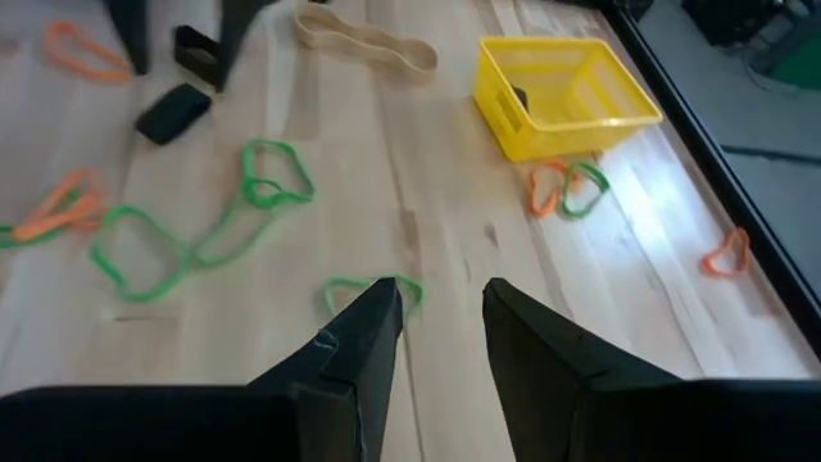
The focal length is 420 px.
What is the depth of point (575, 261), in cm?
34.0
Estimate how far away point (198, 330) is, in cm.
24.1
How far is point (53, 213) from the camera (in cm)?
25.2
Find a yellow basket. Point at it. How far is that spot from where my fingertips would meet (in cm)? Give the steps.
Where the fingertips would meet: at (449, 298), depth ≈ 10.9 cm
Yellow basket: at (592, 107), depth ≈ 43.7 cm
Ahead = object depth − fingertip depth = 43.7 − 10.9 = 32.8 cm
Right of the fingertips ≈ 18.3 cm
Down from the fingertips ≈ -14.5 cm
Distance = √(ahead² + right² + down²) = √(32.8² + 18.3² + (-14.5)²) = 40.3 cm
